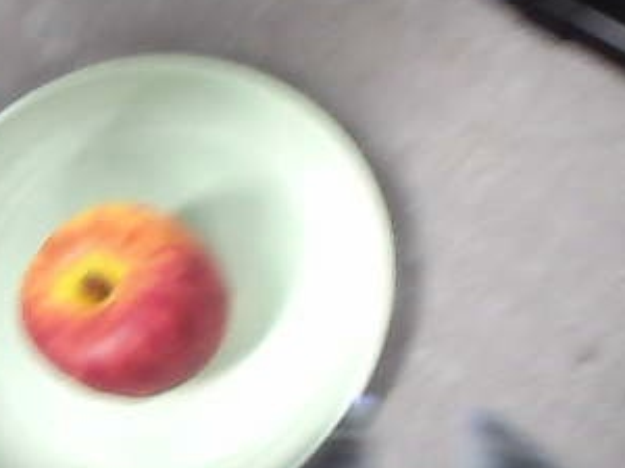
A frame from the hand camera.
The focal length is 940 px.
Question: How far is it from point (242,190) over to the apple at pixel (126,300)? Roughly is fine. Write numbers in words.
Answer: four inches

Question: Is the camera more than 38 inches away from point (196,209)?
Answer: no

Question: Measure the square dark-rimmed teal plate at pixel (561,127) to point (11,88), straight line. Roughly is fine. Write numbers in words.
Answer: no square dark-rimmed teal plate in view

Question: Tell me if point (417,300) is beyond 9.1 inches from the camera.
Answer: yes

